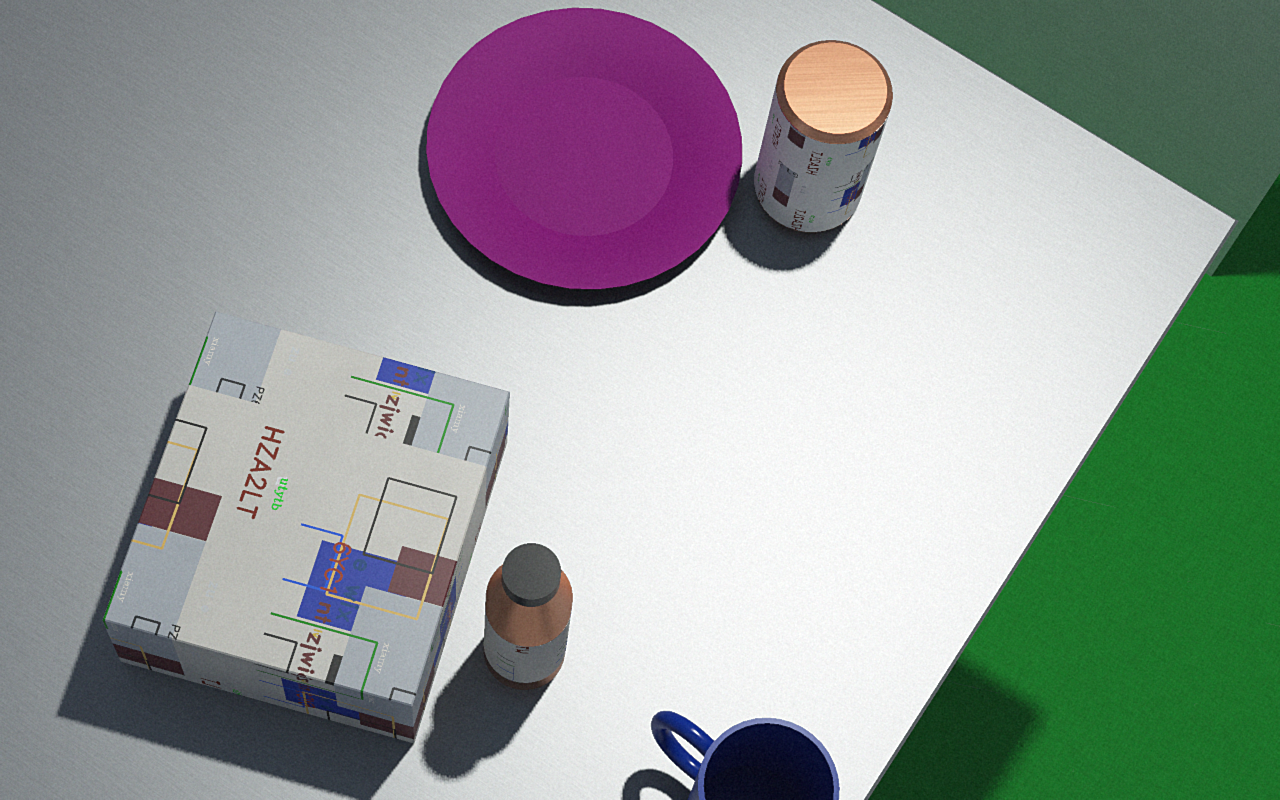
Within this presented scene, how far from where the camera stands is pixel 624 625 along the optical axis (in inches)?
55.36

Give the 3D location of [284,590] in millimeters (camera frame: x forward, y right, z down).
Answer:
(1318, -187, 100)

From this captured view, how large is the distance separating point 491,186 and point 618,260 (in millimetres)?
90

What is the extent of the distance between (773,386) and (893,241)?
12.2cm

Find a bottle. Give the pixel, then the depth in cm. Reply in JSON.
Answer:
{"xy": [527, 618], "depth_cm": 128.3}

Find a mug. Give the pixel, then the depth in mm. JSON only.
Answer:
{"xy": [750, 760], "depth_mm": 1365}

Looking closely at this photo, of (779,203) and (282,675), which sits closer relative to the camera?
(282,675)

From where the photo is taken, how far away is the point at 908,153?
5.022ft

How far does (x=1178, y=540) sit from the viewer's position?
7.209 ft

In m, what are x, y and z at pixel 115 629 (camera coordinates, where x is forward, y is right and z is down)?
(1.316, -0.275, 0.120)

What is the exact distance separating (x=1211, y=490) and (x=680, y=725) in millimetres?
1039

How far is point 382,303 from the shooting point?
1.470 meters

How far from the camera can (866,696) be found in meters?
1.400

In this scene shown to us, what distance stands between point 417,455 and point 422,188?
216 millimetres

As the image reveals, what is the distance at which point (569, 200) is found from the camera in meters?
1.499

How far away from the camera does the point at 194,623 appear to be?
1.308 meters

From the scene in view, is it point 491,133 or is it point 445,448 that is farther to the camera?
point 491,133

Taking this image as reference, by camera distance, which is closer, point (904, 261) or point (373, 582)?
point (373, 582)

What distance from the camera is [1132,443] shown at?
222.9 cm
